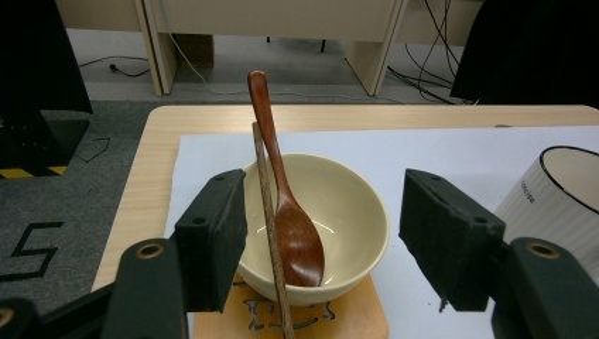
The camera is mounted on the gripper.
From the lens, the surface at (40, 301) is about 0.82 metres away.
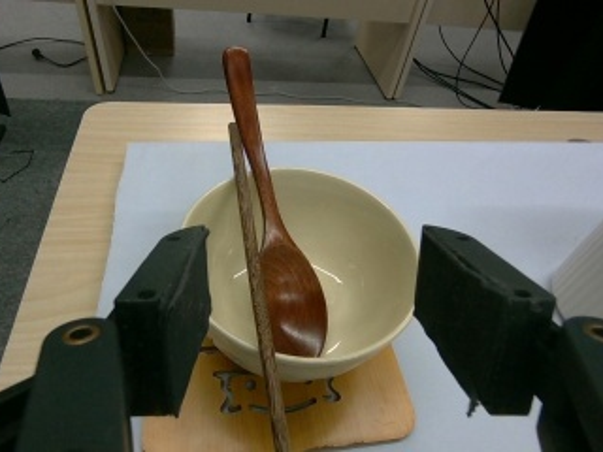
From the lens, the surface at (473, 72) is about 2.12 metres away.
